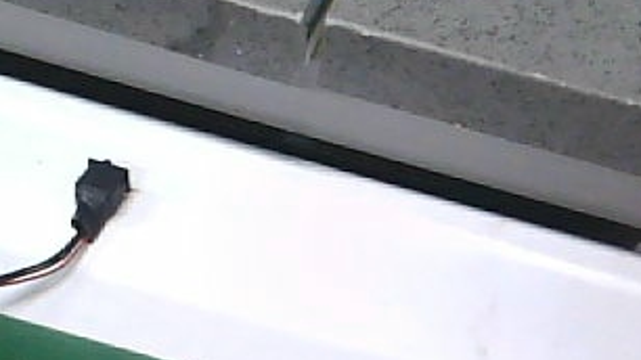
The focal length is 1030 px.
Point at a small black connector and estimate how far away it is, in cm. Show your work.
Position in the image: (103, 187)
Edges: (77, 232), (114, 166)
Span in the image = sqrt((114 - 77)^2 + (232 - 166)^2) = 76 px
Physical span: about 3.8 cm
Depth = focal length * physical span / span in the image = 1030 * 3.8 / 76 = 51.5 cm
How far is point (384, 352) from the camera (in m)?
0.45
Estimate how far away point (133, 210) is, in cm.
49.2
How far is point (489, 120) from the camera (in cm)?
46.2
